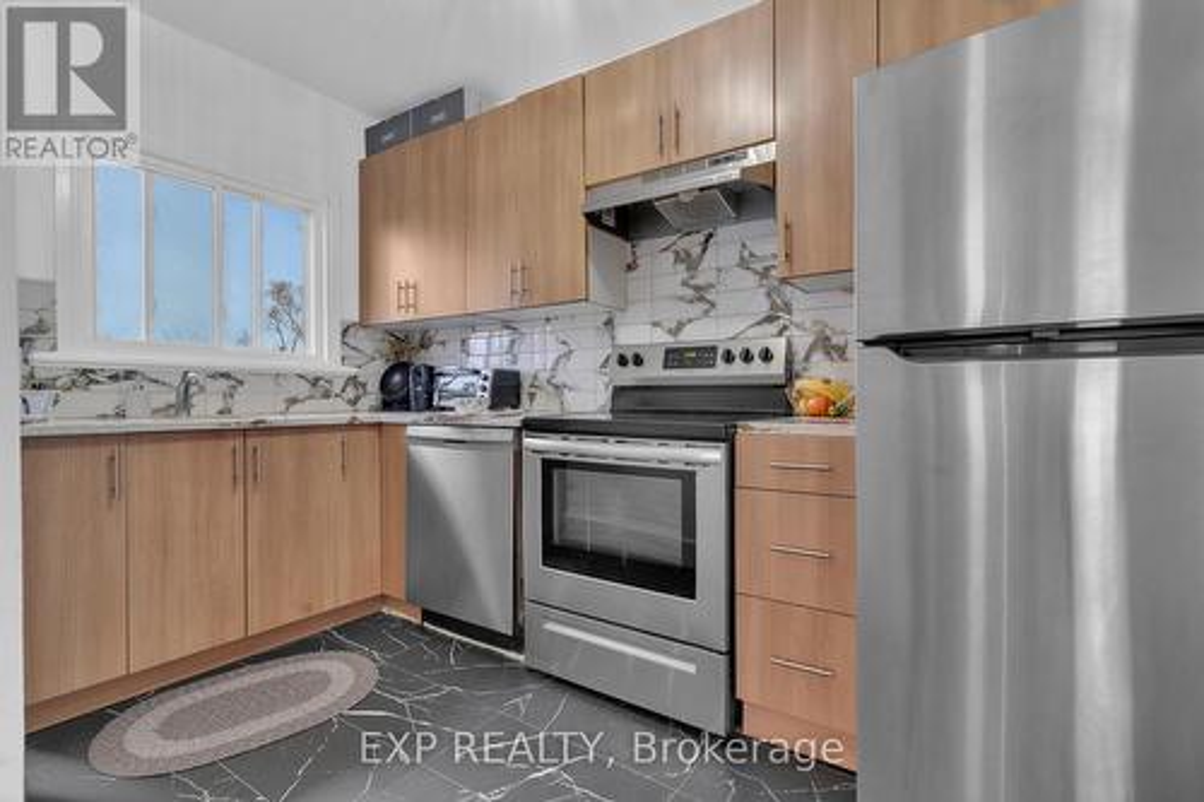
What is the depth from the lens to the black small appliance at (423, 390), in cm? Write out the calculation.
Opposite edges: (423, 363), (422, 411)
True size across the line of sight ≈ 25.7 cm
Size in the image = √((423 - 422)² + (411 - 363)²) = 48 px
Focal length ≈ 610 px
Depth = focal length × true size / size in the image = 610 × 25.7 / 48 = 326.6 cm
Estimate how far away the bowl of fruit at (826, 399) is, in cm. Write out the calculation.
Opposite edges: (789, 397), (855, 397)
True size across the line of sight ≈ 22.1 cm
Size in the image = 855 - 789 = 66 px
Depth = focal length × true size / size in the image = 610 × 22.1 / 66 = 204.3 cm
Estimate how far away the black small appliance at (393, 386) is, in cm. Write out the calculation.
Opposite edges: (396, 361), (393, 411)
True size across the line of sight ≈ 27.3 cm
Size in the image = √((396 - 393)² + (411 - 361)²) = 50 px
Depth = focal length × true size / size in the image = 610 × 27.3 / 50 = 333.1 cm
